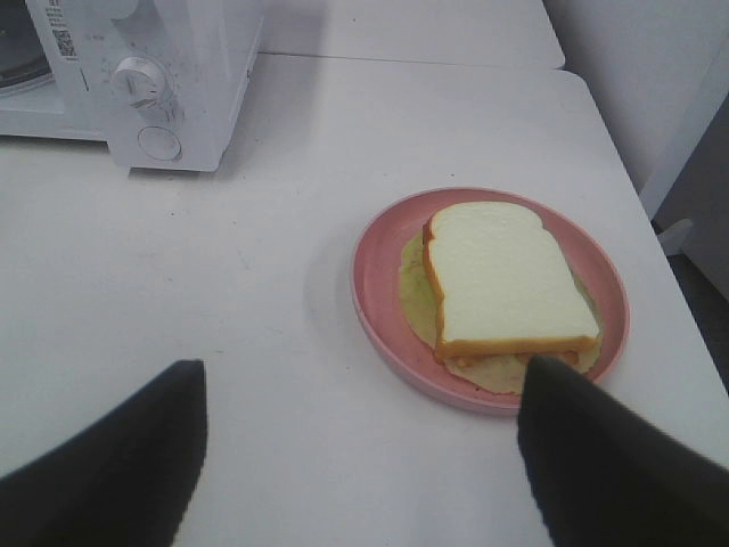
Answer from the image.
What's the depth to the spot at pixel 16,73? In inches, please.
19.0 in
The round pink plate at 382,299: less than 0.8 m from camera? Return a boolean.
true
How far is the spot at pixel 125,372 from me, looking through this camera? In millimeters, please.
400 mm
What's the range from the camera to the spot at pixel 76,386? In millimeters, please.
391 mm
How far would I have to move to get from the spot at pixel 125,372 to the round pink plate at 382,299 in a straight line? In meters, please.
0.191 m
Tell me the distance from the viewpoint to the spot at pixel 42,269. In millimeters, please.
458 mm
